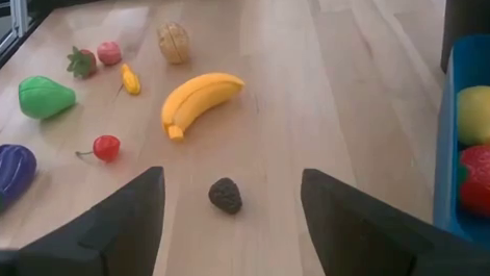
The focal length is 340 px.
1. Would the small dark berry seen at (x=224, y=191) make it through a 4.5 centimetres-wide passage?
yes
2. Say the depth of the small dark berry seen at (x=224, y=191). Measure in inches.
The small dark berry seen at (x=224, y=191) sits about 10.1 inches away.
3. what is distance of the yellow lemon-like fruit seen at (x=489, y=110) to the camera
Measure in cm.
Maybe 23.3 centimetres.
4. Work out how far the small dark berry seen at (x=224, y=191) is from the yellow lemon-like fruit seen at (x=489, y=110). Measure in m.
They're about 0.194 metres apart.
